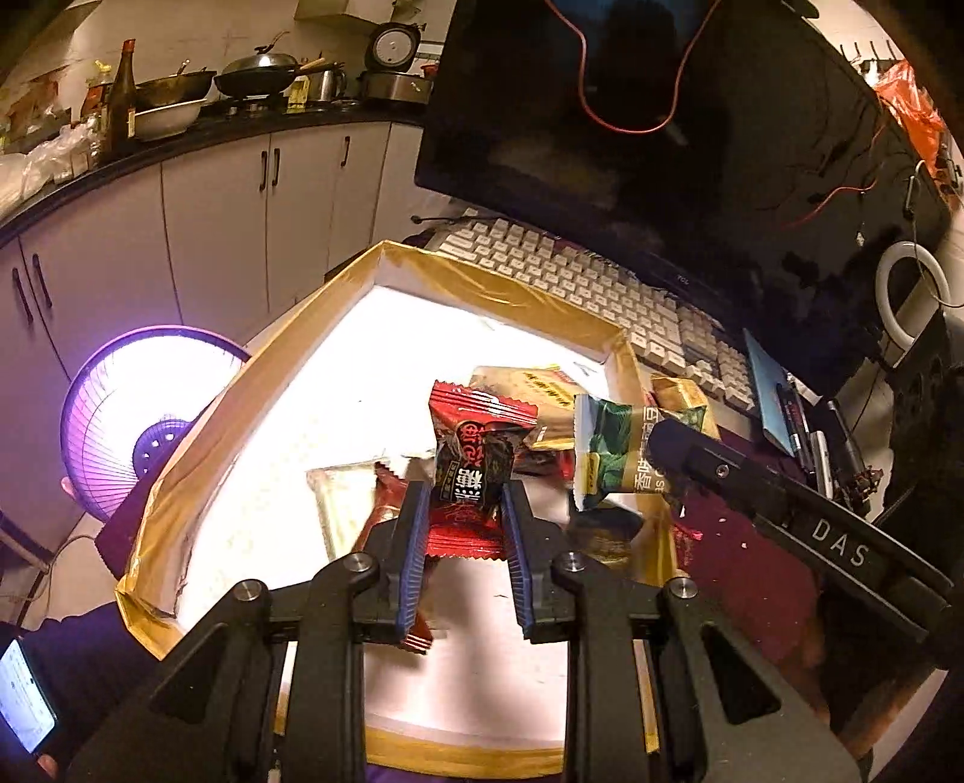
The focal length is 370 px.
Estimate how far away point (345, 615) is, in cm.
5.9
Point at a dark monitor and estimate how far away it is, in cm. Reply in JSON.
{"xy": [701, 205], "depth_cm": 31.1}
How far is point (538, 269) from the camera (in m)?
0.351
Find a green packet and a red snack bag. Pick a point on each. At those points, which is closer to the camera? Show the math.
Green packet: at (610, 430), depth ≈ 14.7 cm
Red snack bag: at (480, 427), depth ≈ 11.1 cm
Comparison: 11.1 < 14.7
Closer to the camera: red snack bag
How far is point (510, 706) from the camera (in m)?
0.116
